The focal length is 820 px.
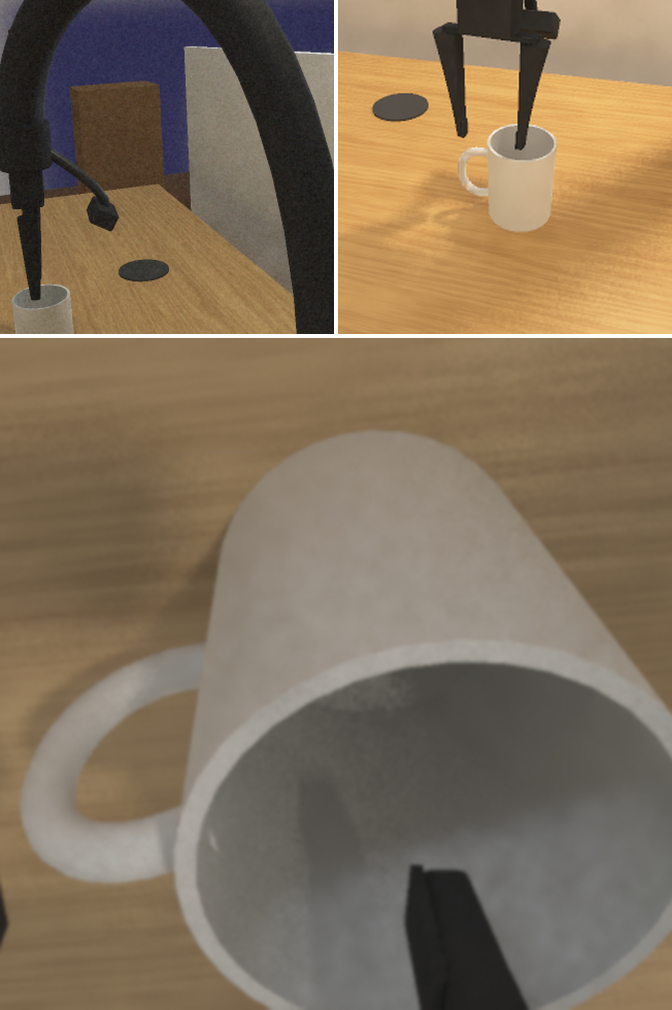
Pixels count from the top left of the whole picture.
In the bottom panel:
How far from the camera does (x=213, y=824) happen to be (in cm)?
13.7

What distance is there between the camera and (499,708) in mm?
195

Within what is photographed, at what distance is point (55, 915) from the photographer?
0.841 feet

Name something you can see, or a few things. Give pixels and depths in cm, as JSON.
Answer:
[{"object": "mug", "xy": [396, 745], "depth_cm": 20.5}]

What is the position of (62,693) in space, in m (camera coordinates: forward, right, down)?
(0.215, -0.073, 0.005)

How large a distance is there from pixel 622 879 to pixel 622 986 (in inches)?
6.97

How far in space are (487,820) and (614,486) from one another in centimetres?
8.5

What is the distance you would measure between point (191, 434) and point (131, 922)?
158 mm

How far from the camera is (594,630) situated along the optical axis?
117 mm

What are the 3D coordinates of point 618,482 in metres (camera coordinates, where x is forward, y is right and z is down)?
(0.196, 0.066, -0.045)

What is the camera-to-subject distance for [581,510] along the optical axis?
199 millimetres

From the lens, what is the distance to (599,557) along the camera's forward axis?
205 millimetres

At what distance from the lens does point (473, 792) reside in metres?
0.181

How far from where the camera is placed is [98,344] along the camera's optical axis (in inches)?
6.78
